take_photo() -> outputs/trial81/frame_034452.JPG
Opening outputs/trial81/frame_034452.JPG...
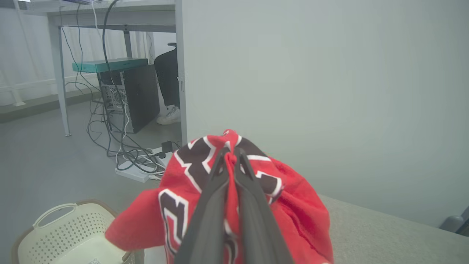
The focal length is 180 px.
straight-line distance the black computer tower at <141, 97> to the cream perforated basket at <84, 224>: 97 cm
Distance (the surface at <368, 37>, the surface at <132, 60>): 130 cm
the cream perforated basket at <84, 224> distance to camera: 59 cm
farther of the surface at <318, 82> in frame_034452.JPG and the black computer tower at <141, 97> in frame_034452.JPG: The black computer tower at <141, 97> in frame_034452.JPG
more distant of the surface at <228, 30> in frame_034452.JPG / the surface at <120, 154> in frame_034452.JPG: The surface at <120, 154> in frame_034452.JPG
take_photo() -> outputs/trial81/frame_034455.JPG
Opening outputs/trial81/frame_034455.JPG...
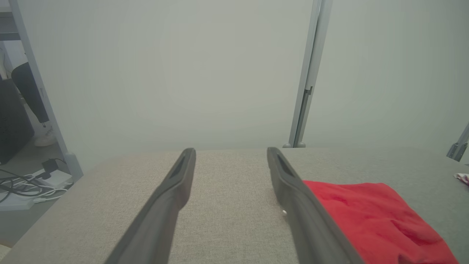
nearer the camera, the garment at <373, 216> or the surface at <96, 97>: The garment at <373, 216>
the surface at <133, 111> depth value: 70 cm
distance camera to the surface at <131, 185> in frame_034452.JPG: 90 cm
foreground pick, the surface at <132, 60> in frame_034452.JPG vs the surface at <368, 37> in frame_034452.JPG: The surface at <368, 37> in frame_034452.JPG
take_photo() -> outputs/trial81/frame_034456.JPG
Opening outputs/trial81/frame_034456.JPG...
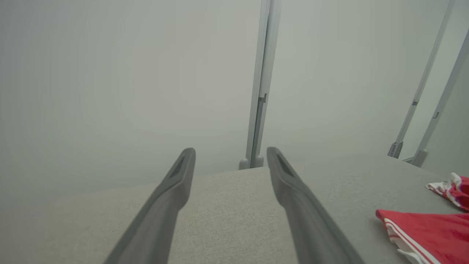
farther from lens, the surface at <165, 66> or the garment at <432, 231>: The surface at <165, 66>
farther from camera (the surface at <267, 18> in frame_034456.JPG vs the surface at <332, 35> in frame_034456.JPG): The surface at <332, 35> in frame_034456.JPG
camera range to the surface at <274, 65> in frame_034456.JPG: 64 cm
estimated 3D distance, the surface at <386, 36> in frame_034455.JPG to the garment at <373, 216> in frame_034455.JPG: 79 cm
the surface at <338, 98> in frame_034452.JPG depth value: 52 cm
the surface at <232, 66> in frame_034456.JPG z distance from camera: 59 cm
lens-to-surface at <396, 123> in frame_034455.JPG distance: 87 cm
